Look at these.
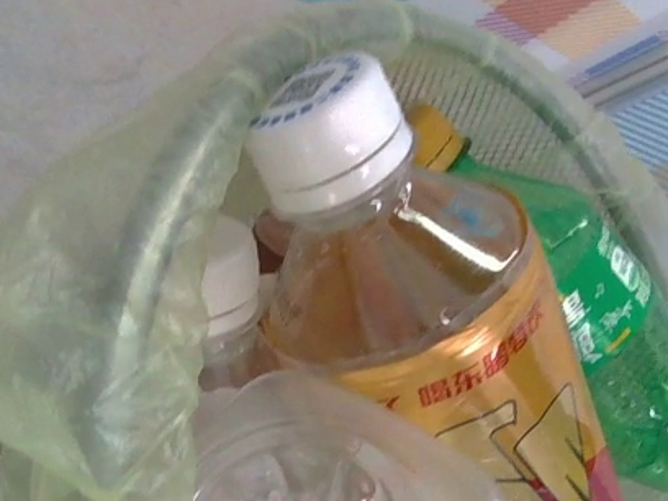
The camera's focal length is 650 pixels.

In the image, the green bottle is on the right.
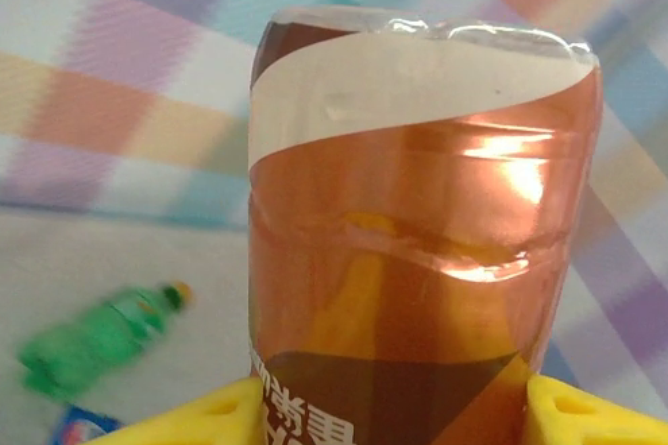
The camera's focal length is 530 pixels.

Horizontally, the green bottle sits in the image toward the left.
